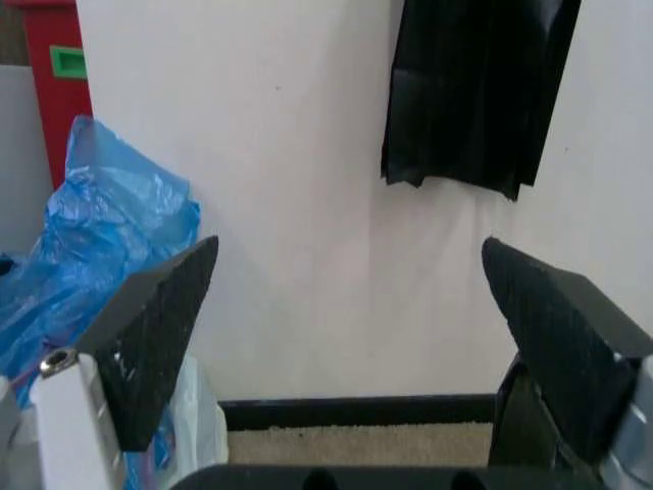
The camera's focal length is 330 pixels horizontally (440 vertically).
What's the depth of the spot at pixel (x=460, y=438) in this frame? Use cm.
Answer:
Roughly 69.2 cm
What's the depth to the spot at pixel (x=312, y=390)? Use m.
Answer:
Roughly 0.677 m
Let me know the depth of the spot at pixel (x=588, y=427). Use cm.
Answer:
Roughly 8.0 cm
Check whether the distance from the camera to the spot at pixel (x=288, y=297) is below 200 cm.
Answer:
Yep
